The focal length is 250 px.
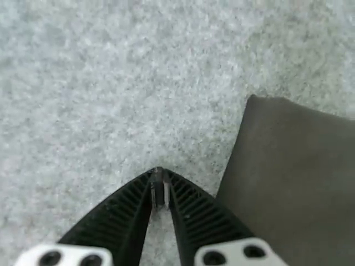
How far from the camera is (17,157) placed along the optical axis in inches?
4.41

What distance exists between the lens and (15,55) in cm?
10.8

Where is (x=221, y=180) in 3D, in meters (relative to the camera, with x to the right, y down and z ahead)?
(0.024, 0.024, 0.120)

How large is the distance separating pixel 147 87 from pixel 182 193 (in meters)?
0.050

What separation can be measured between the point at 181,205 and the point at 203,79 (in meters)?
0.057

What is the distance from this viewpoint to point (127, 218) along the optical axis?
0.303 ft

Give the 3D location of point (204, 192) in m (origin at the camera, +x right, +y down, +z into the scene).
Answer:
(0.014, 0.026, 0.105)

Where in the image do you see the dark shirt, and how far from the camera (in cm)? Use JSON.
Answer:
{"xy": [294, 183], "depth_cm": 11.8}

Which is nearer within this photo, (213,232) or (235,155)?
(213,232)

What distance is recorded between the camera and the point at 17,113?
0.110 m

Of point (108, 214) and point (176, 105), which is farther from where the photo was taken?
point (176, 105)

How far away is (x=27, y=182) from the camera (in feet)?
0.371

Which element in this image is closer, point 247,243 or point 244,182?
point 247,243

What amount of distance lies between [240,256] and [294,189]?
2.38 inches

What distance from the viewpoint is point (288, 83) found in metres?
0.122

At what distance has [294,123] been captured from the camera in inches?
4.40

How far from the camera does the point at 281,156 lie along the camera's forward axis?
0.115 meters

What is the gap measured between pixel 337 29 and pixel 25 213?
0.558ft
